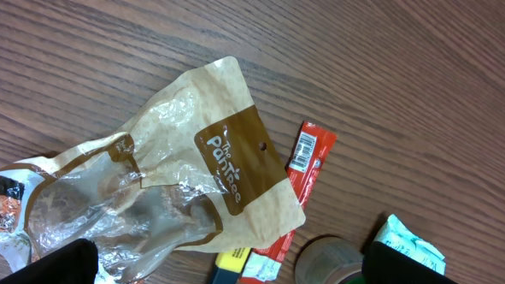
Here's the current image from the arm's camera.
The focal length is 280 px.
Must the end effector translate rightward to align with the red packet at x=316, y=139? Yes
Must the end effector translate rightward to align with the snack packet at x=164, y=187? No
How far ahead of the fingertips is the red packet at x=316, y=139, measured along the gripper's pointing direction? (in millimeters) 153 mm
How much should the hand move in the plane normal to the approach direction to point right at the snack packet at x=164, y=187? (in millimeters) Left by 50 mm; down by 38 mm
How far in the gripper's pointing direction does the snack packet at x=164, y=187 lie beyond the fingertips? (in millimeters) 104 mm
